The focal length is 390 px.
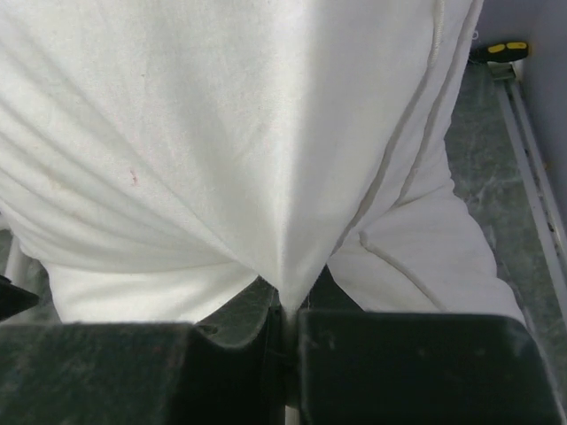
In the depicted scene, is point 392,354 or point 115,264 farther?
point 115,264

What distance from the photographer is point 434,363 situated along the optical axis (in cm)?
3.0

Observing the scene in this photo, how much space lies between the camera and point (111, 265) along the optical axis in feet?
0.577

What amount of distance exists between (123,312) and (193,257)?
0.150ft

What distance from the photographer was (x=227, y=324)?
7.9 cm

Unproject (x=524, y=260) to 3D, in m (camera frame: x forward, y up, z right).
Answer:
(0.464, -0.062, 0.308)

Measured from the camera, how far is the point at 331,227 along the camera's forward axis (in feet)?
0.390

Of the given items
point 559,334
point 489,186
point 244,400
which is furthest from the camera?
point 489,186

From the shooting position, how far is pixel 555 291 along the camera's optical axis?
44.4cm

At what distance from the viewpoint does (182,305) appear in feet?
0.534

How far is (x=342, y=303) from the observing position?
89mm

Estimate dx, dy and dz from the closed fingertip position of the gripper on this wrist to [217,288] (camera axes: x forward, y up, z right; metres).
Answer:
(0.008, -0.012, -0.033)

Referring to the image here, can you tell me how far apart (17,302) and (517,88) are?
0.736 meters

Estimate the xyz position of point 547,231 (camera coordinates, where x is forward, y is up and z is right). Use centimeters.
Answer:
(48.9, -2.6, 35.7)

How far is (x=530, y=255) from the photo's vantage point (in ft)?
1.527

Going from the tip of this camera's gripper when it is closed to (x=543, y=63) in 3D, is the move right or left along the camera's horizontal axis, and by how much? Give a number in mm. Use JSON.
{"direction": "right", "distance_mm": 368}

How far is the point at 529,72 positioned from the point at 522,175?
0.176m

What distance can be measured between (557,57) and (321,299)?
582mm

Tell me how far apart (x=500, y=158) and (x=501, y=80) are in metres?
0.147

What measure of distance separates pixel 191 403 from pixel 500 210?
55.1 centimetres

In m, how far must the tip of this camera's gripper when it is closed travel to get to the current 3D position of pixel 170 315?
0.061

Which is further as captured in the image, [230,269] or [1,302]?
[1,302]

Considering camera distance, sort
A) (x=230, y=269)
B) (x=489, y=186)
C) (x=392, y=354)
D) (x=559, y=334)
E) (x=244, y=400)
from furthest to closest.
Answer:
(x=489, y=186), (x=559, y=334), (x=230, y=269), (x=244, y=400), (x=392, y=354)

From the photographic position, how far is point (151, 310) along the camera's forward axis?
16.8 cm

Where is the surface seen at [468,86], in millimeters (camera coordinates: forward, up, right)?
(581, 199, 291)

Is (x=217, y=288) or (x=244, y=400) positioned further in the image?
(x=217, y=288)

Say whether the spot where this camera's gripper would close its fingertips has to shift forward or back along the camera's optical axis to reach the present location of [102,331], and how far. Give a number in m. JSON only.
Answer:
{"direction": "back", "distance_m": 0.115}
